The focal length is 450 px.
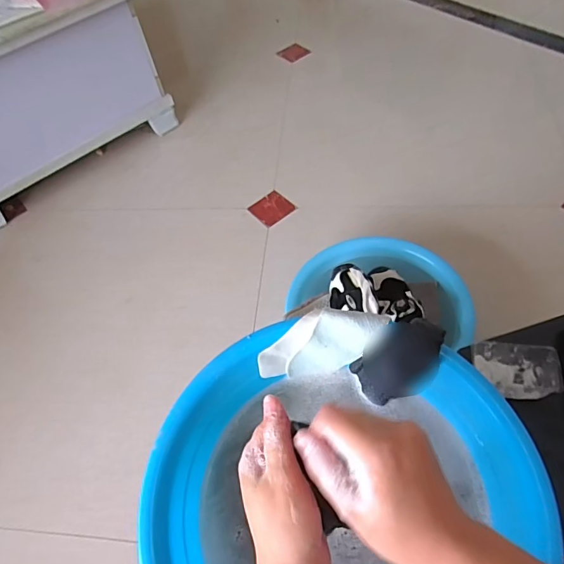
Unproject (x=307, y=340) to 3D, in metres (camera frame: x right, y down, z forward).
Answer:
(0.029, 0.066, 0.504)

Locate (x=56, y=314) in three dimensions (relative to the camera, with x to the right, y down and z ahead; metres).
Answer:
(-0.533, 0.077, 1.053)

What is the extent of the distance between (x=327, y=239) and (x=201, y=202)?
384mm

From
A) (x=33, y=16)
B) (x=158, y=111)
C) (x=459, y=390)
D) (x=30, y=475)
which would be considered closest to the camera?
(x=459, y=390)

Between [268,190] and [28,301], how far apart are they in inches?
26.10

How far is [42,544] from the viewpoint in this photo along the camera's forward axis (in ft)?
2.548

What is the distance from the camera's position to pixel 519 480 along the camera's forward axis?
408mm

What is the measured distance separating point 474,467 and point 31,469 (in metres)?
0.798

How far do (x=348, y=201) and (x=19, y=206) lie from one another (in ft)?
3.025

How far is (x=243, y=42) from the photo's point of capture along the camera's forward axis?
1.665 meters

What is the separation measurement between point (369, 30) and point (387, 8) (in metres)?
0.098

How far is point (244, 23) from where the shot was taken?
1716 mm

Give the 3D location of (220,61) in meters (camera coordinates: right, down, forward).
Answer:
(-0.228, -0.812, 1.647)

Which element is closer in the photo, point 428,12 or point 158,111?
point 158,111

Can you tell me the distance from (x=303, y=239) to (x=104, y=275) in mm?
509

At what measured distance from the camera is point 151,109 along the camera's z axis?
4.307 feet

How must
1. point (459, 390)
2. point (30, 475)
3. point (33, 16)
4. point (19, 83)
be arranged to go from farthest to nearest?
point (19, 83), point (33, 16), point (30, 475), point (459, 390)

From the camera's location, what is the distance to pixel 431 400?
1.614 feet

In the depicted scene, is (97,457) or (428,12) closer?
(97,457)

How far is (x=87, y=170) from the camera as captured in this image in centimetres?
134.0

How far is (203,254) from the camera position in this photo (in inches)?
44.81

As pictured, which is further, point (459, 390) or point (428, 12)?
point (428, 12)

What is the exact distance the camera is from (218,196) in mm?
1238
